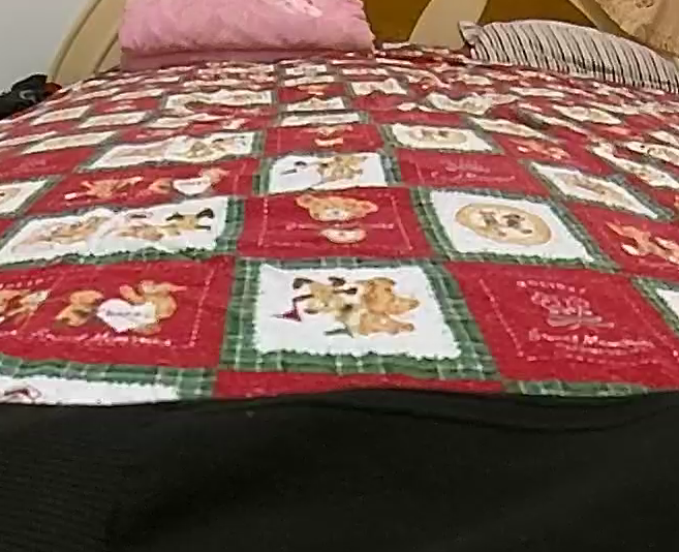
Query: What is the distance between the camera and pixel 4,206? [cm] Just the number.
Result: 39.6
Query: Compare the depth of pixel 244,163 and pixel 75,516; which is closer to the camera?
Result: pixel 75,516
Query: i need the depth for pixel 10,62
[cm] Just the number.
Result: 181.9
Query: Depth reading at pixel 115,355? [cm] Just the number.
Result: 20.9
Query: At what distance from the camera does pixel 459,19 appear? [cm] Just the number.
Result: 181.5
Query: If I'm looking through this camera, how far away is pixel 219,42? [cm] Just the number.
Result: 142.0
